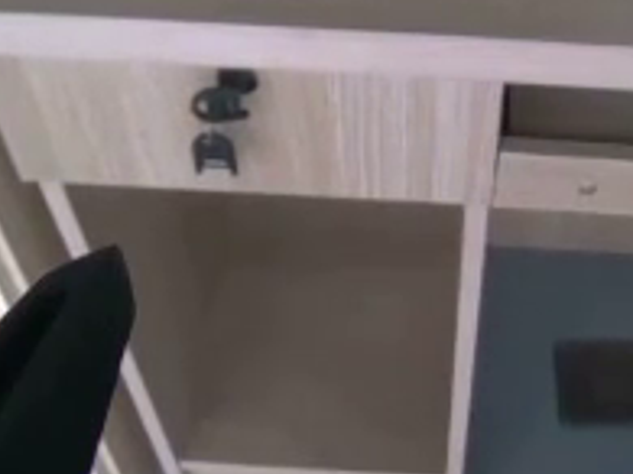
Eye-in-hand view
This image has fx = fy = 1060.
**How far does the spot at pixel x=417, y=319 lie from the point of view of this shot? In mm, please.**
Depth: 1136 mm.

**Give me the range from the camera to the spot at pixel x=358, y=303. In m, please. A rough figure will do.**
I'd estimate 1.15 m.

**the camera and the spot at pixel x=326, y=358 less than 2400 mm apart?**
Yes.

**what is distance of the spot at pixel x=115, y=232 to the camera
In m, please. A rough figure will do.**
I'd estimate 0.82 m.

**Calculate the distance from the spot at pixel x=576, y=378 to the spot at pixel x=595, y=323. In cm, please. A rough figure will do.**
approx 9 cm

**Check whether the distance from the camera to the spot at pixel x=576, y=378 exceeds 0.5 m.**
Yes.

